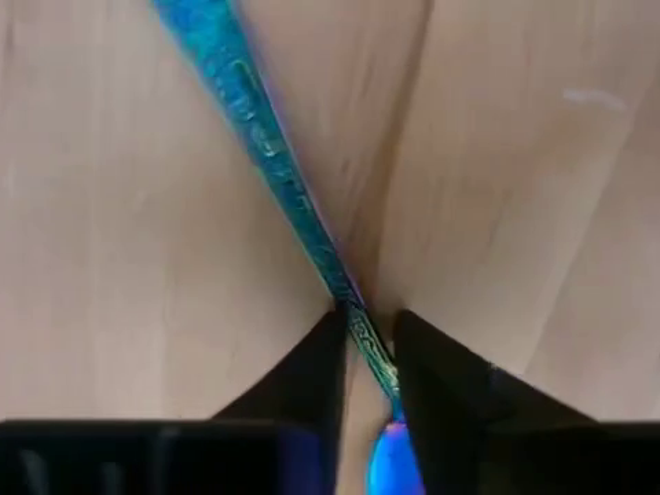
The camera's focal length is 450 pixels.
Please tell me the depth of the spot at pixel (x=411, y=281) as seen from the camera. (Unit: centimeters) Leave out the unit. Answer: 9.3
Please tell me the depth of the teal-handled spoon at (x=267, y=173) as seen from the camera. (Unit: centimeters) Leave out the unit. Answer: 8.2
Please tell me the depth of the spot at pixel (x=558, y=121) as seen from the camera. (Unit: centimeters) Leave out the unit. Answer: 8.2
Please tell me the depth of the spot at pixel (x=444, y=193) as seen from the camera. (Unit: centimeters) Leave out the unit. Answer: 8.6
